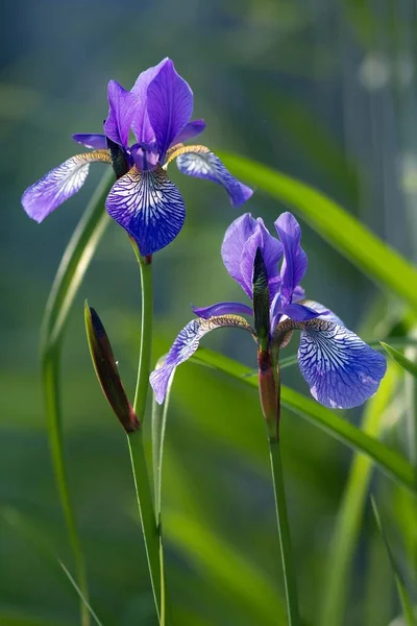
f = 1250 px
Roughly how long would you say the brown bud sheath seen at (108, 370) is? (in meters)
Around 0.051 meters
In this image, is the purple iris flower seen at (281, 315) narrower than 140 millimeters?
Yes
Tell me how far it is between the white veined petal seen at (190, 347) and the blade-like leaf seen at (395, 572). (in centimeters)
Around 12.1 centimeters
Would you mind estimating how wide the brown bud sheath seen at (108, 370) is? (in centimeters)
Around 0.8 centimeters
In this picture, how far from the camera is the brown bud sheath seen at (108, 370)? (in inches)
Around 18.1 inches
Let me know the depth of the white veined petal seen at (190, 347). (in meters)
Around 0.453 meters
